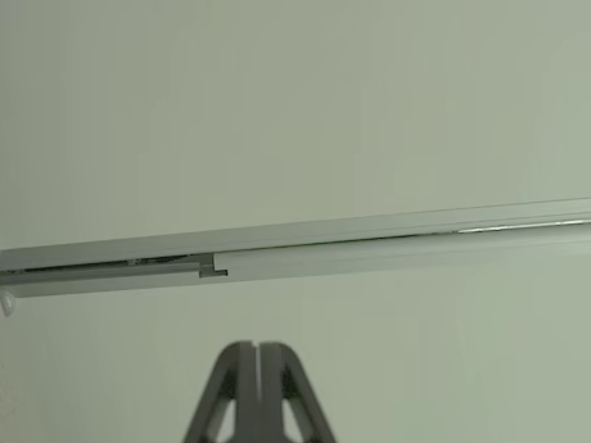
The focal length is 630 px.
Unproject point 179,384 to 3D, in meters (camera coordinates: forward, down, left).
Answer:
(0.819, 0.219, 0.155)

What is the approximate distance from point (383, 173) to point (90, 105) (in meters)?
0.329

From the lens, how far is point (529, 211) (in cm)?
78.7

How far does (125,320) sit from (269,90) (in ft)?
1.082

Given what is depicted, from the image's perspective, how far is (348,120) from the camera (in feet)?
2.345

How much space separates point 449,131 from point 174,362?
44.1cm

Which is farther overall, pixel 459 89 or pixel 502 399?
pixel 502 399

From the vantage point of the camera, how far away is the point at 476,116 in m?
0.732

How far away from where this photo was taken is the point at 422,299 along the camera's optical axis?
813 millimetres

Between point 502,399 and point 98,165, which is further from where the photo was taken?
point 502,399

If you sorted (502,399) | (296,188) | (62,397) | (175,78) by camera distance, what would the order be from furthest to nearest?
(502,399) > (62,397) > (296,188) > (175,78)

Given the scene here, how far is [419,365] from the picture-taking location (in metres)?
0.853

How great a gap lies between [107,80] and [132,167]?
0.094 meters

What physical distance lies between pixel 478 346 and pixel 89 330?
0.517 m

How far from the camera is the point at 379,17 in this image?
2.224ft

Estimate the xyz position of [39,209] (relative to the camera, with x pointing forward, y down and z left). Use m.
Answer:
(0.710, -0.013, 0.289)

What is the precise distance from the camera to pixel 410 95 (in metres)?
0.714

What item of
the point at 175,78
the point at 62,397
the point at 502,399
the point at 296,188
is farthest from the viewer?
the point at 502,399

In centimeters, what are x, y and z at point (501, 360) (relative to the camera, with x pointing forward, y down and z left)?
(86.6, 19.3, -28.7)

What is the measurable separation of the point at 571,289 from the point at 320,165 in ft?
1.253

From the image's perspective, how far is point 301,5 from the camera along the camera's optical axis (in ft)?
2.179

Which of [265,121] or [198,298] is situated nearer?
[265,121]

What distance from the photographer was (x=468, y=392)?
0.881m
